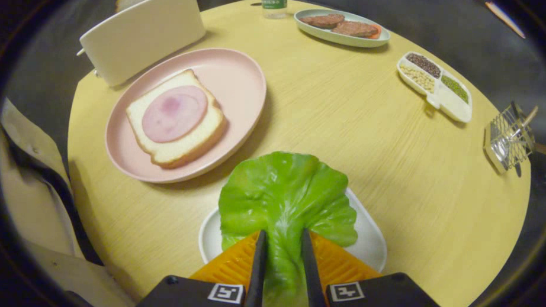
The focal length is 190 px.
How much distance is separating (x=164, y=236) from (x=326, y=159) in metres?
0.192

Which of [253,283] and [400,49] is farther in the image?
[400,49]

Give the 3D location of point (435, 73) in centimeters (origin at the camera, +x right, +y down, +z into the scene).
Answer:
(29.4, -17.7, 23.1)

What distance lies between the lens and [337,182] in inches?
5.65

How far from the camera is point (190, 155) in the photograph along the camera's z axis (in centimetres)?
17.7

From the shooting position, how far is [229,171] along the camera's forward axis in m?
0.189

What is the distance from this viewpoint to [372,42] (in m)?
0.257

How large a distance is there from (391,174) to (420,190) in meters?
0.044

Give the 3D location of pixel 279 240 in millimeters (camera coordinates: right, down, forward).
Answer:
(3, 69, 122)

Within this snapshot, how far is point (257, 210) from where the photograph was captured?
0.140m

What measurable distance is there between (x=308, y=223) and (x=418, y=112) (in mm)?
240

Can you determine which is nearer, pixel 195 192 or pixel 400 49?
pixel 195 192

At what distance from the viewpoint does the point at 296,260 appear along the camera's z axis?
0.367 ft

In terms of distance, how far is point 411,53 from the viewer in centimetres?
26.1

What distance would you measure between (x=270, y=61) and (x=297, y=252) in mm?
295

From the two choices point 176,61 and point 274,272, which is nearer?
point 274,272

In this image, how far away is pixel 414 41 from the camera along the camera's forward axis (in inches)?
14.16
